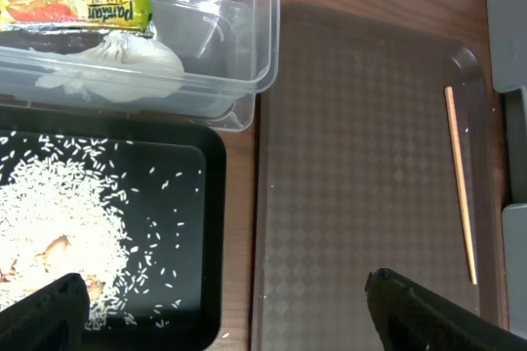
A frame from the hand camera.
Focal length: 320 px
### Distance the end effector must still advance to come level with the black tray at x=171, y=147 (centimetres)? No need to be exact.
21

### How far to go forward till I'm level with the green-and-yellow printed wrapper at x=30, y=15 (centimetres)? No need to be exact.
23

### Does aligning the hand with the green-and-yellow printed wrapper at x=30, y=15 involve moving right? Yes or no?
no

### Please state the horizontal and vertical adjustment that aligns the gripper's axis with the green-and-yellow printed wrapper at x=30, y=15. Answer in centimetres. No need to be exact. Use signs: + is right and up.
-16, 8

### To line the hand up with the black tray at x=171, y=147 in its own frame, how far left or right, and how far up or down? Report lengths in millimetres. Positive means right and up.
-51, -37

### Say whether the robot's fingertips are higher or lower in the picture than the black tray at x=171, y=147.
lower

